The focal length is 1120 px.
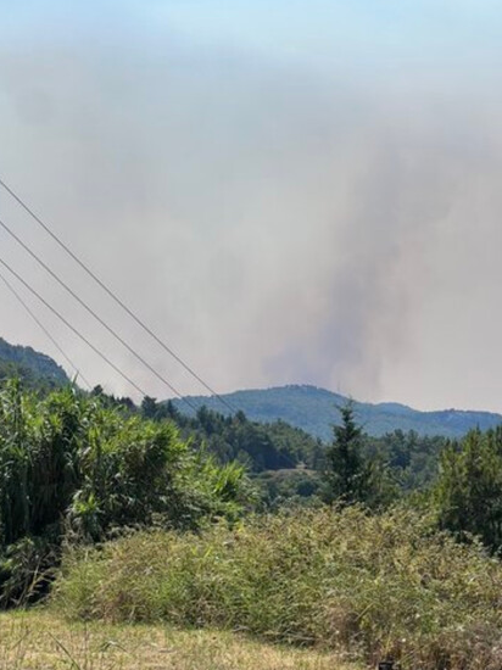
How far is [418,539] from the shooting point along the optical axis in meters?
11.1

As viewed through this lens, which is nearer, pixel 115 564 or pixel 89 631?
pixel 89 631

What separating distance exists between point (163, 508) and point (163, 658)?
6.80 meters

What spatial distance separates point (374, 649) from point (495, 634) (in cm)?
95

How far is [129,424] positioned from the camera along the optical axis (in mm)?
15635

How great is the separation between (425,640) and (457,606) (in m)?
0.82

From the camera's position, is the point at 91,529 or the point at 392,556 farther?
the point at 91,529

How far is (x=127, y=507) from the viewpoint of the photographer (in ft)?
48.0

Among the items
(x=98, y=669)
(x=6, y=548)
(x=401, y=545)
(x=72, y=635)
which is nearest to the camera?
(x=98, y=669)

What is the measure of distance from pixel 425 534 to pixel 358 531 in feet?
3.02

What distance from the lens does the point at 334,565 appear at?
1012cm

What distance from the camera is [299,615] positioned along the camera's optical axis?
9765mm

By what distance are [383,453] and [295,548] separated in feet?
156

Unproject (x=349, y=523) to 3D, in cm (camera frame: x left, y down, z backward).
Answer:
(-99, 191, -1138)

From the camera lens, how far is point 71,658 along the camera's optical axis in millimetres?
6745

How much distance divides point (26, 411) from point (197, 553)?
4611 millimetres

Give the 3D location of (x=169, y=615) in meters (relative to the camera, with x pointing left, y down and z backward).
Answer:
(0.75, 2.62, -10.51)

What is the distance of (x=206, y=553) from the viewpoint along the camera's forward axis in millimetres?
11478

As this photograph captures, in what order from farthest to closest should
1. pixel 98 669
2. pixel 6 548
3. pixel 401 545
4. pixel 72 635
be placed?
pixel 6 548, pixel 401 545, pixel 72 635, pixel 98 669

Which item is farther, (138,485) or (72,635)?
(138,485)

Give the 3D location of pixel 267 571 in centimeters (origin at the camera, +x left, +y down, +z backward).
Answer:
(-16, 223, -1056)

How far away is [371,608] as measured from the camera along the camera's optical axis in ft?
29.5

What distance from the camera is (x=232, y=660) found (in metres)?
8.18
